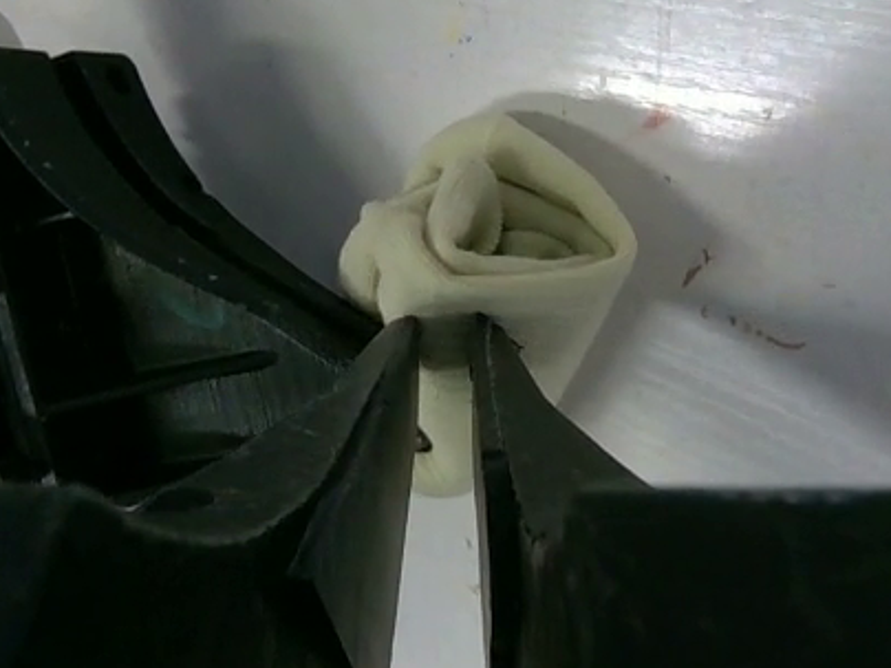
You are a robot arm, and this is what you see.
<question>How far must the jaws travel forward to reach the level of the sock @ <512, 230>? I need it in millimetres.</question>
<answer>around 23mm</answer>
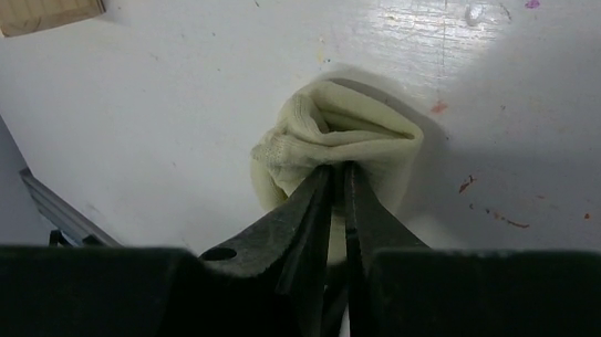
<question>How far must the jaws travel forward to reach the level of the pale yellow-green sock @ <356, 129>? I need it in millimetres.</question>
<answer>around 12mm</answer>
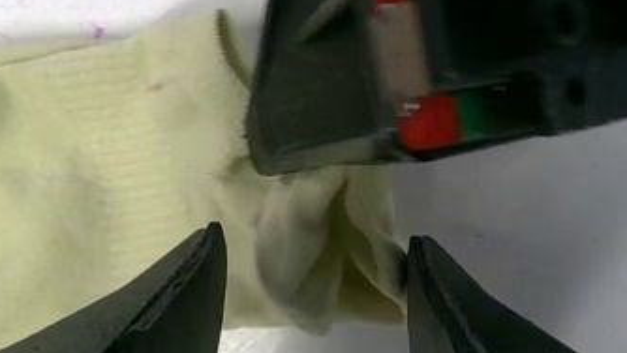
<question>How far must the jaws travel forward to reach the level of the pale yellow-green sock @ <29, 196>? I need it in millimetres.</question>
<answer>around 25mm</answer>
